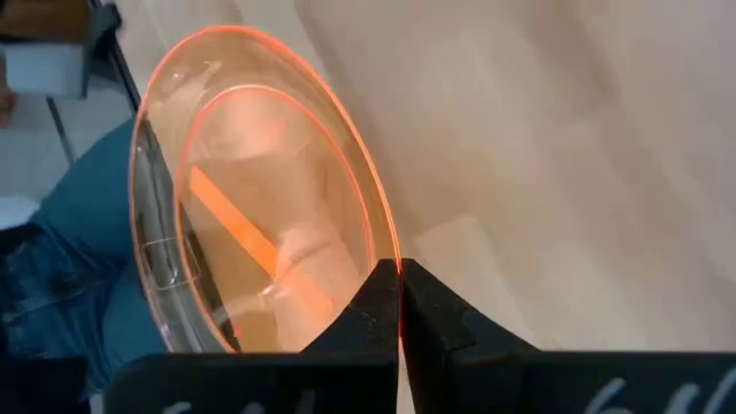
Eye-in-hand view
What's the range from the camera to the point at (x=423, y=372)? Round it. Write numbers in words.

three inches

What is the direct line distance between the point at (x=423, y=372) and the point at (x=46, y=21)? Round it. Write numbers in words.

thirty-four inches

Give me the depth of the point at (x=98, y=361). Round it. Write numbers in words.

twenty-one inches

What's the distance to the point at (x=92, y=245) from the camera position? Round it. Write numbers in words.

twenty-four inches

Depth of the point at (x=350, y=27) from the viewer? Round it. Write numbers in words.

ten inches

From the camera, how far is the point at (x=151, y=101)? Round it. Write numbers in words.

six inches

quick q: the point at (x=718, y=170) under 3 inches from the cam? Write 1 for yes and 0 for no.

0

